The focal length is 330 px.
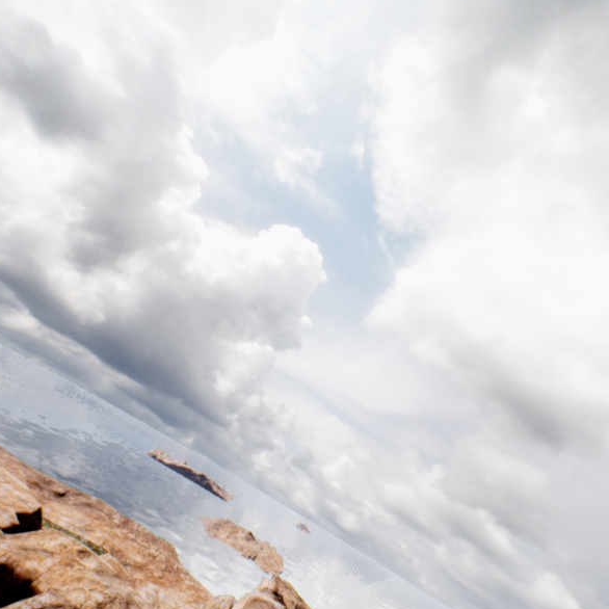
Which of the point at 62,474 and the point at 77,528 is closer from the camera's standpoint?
the point at 77,528

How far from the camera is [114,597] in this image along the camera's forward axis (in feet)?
69.7

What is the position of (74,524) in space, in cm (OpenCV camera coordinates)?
(-2456, 2324, 3558)

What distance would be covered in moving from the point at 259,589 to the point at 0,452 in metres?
33.1

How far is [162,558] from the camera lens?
41653mm

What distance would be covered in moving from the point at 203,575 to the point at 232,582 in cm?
854

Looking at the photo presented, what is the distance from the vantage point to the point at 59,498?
38165 millimetres

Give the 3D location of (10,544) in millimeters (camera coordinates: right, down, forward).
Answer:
(-17626, 14269, 20018)

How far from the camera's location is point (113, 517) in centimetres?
4206

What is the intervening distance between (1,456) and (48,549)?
19.7 metres

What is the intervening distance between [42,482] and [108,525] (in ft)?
29.7

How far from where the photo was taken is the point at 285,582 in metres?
53.0

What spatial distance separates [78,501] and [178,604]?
16.6 m

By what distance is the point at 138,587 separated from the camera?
110 feet

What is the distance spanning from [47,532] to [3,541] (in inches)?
176

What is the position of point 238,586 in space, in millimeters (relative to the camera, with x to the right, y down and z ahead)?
(-13727, 57657, 69388)

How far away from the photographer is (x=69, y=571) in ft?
69.1

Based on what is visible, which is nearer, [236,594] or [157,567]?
[157,567]

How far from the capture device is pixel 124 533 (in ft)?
133

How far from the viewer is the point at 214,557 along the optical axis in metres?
77.9

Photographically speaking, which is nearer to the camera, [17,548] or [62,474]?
[17,548]

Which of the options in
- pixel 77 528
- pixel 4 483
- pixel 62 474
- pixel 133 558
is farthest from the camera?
pixel 62 474

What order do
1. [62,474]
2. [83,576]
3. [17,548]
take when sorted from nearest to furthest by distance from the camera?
[17,548] < [83,576] < [62,474]
